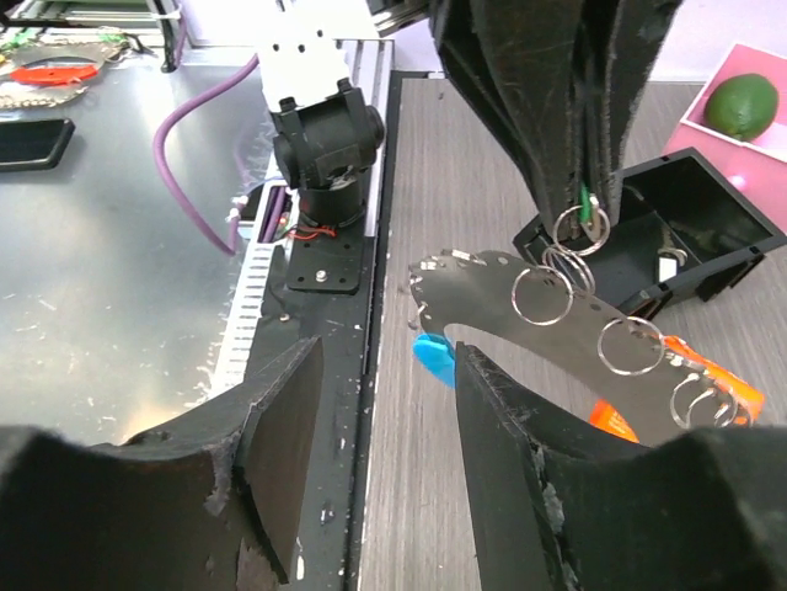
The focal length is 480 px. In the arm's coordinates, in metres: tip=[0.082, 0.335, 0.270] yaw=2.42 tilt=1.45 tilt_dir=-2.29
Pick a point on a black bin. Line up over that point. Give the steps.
Black bin: at (679, 203)
Spot straight below the gripper: (397, 502)
Error right in the image ~ 0.272 m
Error up in the image ~ 0.262 m
Image right, in the arm's axes = (cos(yaw), sin(yaw)) = (cos(2.42), sin(2.42)) = (-0.751, 0.661)
Image up, in the arm's axes = (-sin(yaw), cos(yaw)) = (-0.661, -0.751)
Move = error right * image right + error up * image up = 0.272 * (-0.751, 0.661) + 0.262 * (-0.661, -0.751) = (-0.377, -0.017) m
Goal = tip + move = (0.082, 0.335) + (-0.377, -0.017) = (-0.295, 0.318) m
Distance to move = sqrt((-0.377)**2 + (-0.017)**2) = 0.377 m
Lined up before the move (within 0.02 m)? 0.377 >= 0.02, so no
